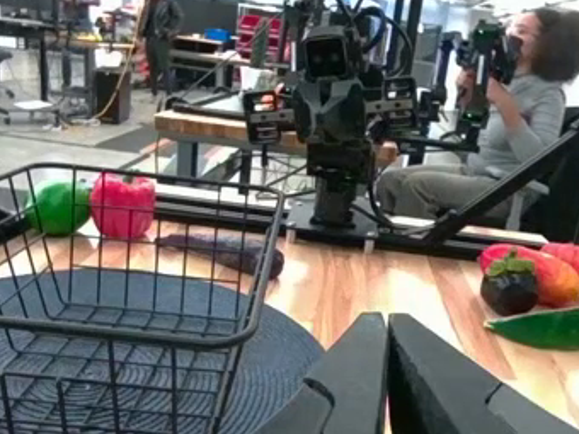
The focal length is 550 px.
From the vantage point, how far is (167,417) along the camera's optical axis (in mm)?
382

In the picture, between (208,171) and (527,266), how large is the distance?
1.729 m

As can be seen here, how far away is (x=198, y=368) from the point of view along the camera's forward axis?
1.427 feet

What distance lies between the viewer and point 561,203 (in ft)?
2.657

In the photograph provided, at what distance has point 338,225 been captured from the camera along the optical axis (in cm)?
76.6

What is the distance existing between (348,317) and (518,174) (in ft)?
1.105

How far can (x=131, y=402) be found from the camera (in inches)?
15.61

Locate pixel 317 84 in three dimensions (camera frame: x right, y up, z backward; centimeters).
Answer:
(3.2, 14.3, -60.4)

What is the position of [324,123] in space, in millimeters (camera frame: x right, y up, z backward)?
(39, 101, -602)

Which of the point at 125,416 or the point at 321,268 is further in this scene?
the point at 321,268

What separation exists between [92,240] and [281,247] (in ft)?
0.754

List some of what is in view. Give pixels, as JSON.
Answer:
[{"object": "person", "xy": [503, 121]}]

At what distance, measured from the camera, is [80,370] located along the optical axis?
428 mm

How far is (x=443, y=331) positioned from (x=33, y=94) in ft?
17.641

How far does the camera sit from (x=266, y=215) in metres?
0.810

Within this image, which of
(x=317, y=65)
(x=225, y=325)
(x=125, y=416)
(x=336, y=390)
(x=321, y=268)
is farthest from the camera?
(x=321, y=268)

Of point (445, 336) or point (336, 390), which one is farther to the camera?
point (445, 336)

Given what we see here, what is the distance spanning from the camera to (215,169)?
7.441 feet
